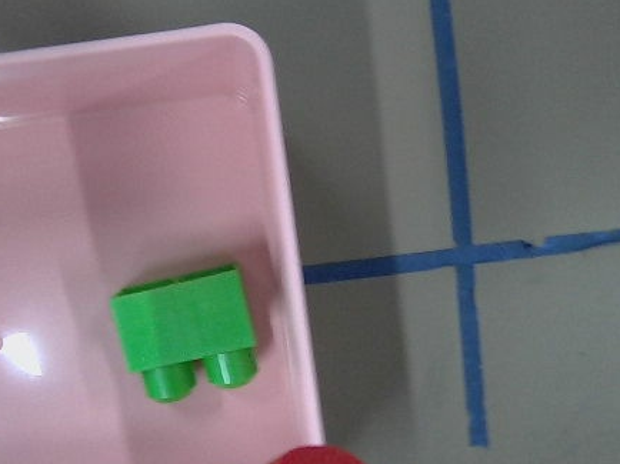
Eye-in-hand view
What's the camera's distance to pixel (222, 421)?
around 34.7 centimeters
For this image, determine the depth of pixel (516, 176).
around 34.8 centimeters
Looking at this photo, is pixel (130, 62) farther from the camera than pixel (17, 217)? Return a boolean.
false
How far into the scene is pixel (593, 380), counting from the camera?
around 35.9 centimeters
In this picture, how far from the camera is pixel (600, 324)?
around 35.7 centimeters
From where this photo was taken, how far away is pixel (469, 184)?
around 34.6 centimeters
